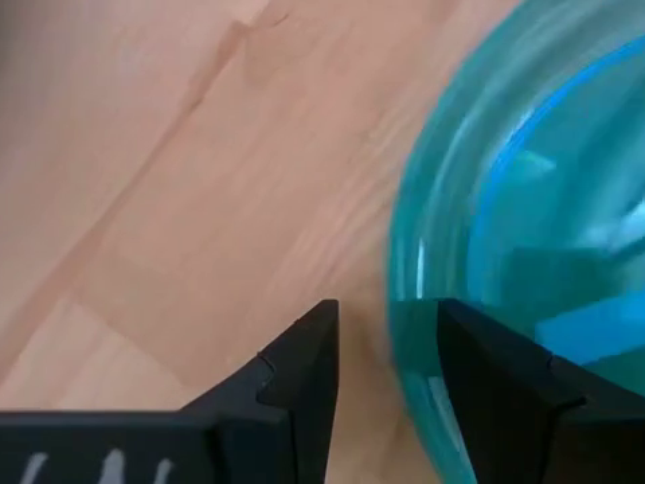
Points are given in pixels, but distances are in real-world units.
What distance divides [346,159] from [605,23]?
78mm

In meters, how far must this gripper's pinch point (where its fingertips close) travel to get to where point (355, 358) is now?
0.01

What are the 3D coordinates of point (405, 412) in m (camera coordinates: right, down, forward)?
(0.021, 0.043, 0.107)

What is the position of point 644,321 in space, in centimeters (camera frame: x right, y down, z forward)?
(7.9, 2.0, 10.2)

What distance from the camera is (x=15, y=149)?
13.0 centimetres

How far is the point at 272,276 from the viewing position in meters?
0.12

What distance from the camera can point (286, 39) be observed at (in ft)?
0.41

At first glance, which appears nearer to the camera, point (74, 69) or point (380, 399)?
point (380, 399)

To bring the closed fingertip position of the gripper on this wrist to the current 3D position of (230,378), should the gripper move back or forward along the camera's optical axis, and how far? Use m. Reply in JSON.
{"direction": "back", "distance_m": 0.043}

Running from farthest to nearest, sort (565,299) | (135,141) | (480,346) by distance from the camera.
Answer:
(135,141) → (565,299) → (480,346)

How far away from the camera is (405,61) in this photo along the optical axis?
0.398 feet

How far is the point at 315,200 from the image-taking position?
4.65 inches

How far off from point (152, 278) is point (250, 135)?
0.05 meters

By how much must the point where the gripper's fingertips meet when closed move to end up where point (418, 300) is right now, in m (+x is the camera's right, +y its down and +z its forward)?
(0.009, -0.005, 0.002)

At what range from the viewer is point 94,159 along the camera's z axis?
0.417 ft

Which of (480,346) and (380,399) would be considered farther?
(380,399)

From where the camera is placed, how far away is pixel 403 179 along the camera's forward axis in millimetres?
116

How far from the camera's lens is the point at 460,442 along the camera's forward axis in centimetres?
10.5

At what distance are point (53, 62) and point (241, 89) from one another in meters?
0.06

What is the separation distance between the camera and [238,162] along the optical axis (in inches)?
4.81

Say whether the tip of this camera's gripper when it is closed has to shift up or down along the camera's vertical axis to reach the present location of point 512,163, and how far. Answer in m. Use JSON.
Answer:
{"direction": "up", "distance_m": 0.041}

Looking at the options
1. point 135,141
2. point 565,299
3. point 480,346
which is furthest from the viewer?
point 135,141

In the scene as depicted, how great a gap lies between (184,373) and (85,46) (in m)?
0.10

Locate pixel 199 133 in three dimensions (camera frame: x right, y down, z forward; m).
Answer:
(-0.035, -0.031, 0.125)

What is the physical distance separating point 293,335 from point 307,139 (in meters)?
0.06
